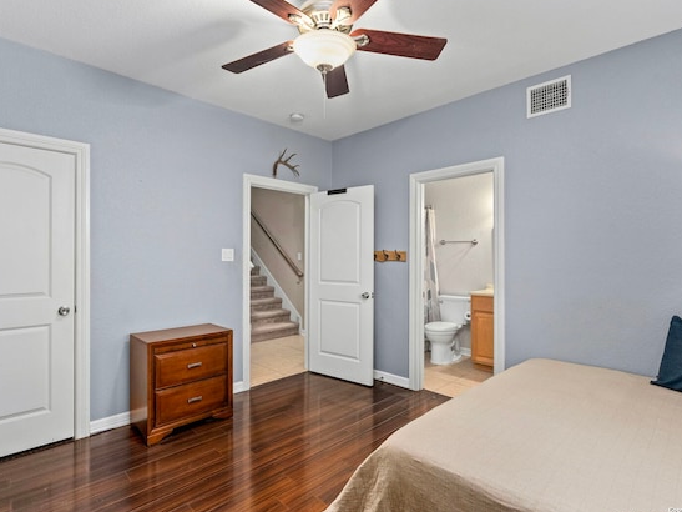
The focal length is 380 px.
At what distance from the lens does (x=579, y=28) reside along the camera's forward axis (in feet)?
7.65

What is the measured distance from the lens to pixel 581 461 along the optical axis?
138 centimetres

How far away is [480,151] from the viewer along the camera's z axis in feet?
10.6

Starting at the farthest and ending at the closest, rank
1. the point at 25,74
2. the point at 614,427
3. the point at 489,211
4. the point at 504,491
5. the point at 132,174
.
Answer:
the point at 489,211
the point at 132,174
the point at 25,74
the point at 614,427
the point at 504,491

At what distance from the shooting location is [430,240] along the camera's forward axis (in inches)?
205

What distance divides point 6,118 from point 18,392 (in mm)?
1752

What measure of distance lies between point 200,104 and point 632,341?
3.68 m

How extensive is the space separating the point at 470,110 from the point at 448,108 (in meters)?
0.22

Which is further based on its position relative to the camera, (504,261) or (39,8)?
(504,261)

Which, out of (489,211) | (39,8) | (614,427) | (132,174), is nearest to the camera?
(614,427)

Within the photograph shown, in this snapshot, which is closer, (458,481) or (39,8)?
(458,481)

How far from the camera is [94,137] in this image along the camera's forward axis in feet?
8.77

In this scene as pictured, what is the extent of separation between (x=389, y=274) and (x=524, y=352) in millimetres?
1397

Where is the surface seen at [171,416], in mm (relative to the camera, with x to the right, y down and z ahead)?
(-1194, 1124, 2627)

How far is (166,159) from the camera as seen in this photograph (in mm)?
3066

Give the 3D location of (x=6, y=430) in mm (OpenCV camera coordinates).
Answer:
(-2110, 1097, 2307)

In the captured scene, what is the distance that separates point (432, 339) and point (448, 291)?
0.92 metres

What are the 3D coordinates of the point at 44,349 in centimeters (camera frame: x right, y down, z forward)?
(-199, 62, 246)

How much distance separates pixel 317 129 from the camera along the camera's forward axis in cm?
405

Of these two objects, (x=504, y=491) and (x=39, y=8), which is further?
(x=39, y=8)

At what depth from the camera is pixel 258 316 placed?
595 centimetres

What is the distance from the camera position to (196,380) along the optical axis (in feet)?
9.07

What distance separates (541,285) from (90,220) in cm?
331
